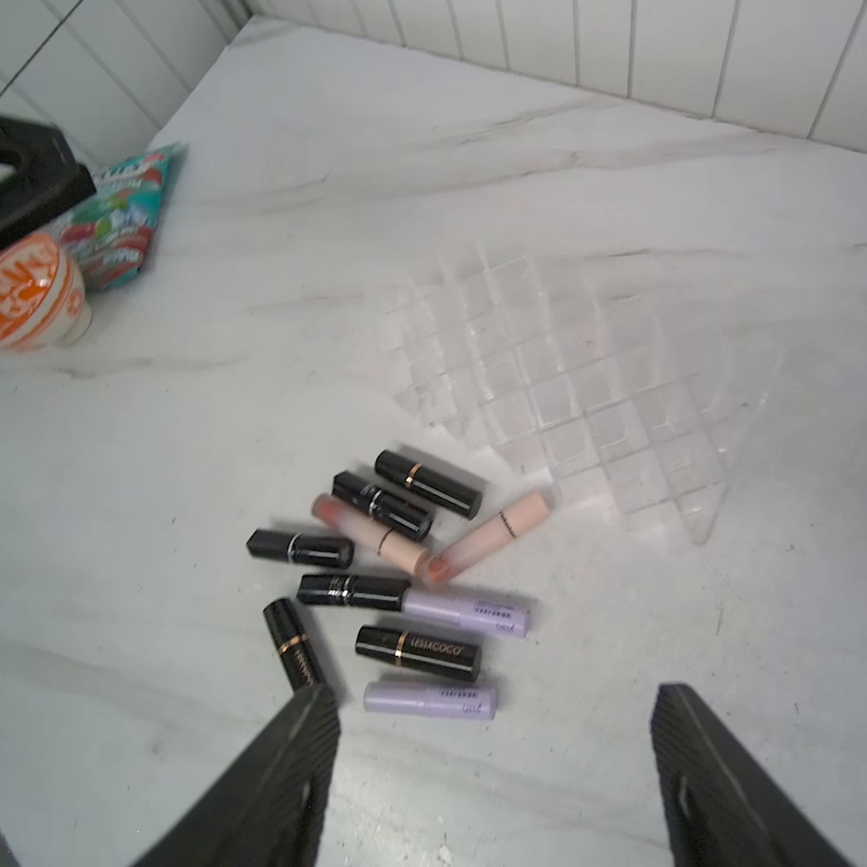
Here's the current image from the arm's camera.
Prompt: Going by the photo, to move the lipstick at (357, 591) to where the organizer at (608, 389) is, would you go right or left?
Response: right

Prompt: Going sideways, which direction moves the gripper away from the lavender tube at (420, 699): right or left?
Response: right

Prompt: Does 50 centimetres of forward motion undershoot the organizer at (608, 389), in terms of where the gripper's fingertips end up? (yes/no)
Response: no

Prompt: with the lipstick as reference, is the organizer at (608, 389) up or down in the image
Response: up

